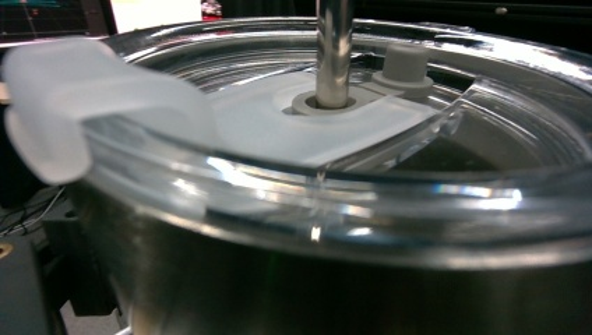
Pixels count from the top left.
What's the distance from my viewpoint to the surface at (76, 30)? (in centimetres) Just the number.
147.3

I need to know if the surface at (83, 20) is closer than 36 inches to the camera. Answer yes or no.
No.

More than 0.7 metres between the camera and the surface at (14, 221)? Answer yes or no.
Yes.

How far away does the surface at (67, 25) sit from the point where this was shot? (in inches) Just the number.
57.0

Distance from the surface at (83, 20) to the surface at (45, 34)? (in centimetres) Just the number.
17.7

